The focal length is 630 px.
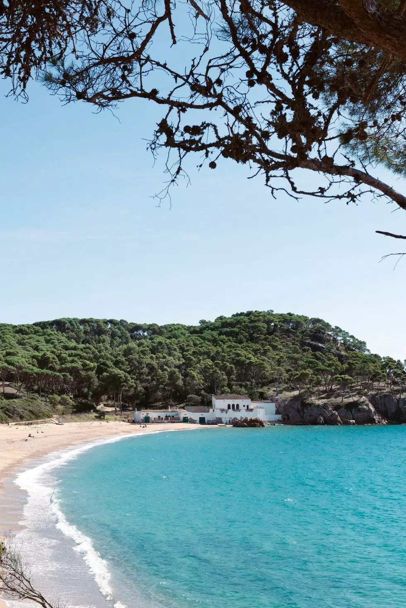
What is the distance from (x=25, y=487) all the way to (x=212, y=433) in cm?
5151

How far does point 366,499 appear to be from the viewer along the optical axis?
34097mm

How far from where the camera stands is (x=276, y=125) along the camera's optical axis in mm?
4550

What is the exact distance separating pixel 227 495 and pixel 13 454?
16.7 m

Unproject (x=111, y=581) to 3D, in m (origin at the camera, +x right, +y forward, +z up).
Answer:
(-2.22, 14.65, -6.74)

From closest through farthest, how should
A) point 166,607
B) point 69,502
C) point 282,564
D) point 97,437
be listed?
point 166,607
point 282,564
point 69,502
point 97,437

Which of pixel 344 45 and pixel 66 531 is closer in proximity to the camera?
pixel 344 45

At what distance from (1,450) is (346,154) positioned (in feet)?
134

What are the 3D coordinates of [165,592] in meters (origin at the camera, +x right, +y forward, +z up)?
(-0.89, 14.18, -6.74)

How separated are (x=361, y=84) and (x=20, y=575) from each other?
610cm

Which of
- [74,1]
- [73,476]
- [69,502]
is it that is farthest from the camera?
[73,476]

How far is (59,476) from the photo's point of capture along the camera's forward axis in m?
33.8

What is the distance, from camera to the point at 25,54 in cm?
451

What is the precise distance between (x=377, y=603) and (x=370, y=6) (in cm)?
1493

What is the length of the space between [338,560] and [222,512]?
856 cm

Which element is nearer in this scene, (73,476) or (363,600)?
(363,600)

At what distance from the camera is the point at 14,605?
11.1 m

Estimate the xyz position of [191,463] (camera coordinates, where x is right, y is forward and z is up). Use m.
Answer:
(-0.95, 48.25, -12.50)

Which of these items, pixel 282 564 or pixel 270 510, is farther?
pixel 270 510

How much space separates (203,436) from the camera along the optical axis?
2924 inches

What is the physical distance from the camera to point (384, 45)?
2.84 metres

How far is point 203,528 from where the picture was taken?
2304 centimetres

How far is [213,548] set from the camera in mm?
19621
